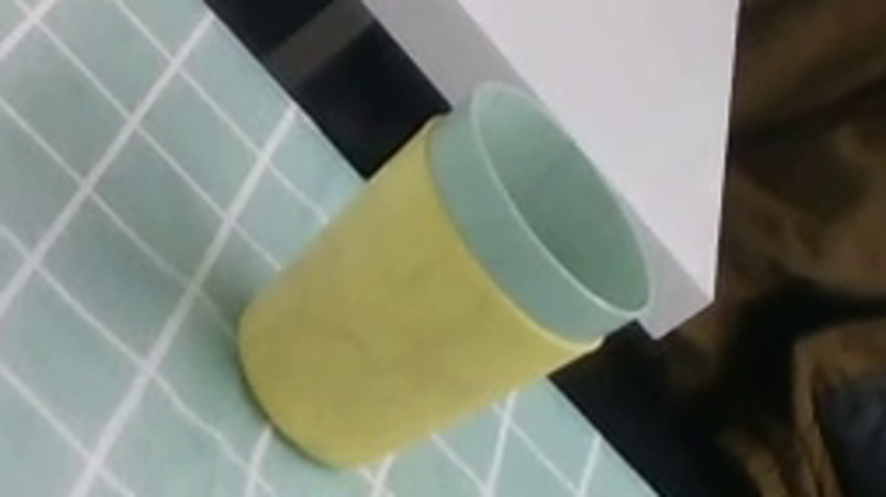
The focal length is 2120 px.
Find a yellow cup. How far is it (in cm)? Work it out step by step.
Position in the image: (428, 292)
Opposite edges: (252, 400), (600, 178)
Size in pixels = sqrt((600 - 252)^2 + (400 - 178)^2) = 413 px
Real size ≈ 11.7 cm
Distance = focal length * real size / size in pixels = 2120 * 11.7 / 413 = 60.1 cm
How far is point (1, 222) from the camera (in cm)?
53.7
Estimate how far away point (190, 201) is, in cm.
62.2
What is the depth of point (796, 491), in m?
1.654
